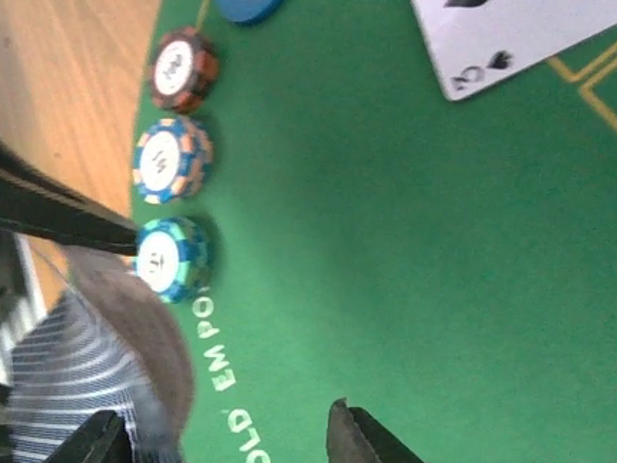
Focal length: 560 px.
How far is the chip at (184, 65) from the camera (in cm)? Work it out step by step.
Physical span ≈ 3.8 cm
Edges: (163, 108), (200, 34)
Apparent span = √((200 − 163)² + (108 − 34)²) = 83 px
Distance from the camera = focal length × physical span ÷ apparent span = 560 × 3.8 ÷ 83 = 25.6 cm
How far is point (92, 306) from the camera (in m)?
0.11
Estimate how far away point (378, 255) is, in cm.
19.8
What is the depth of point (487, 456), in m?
0.17
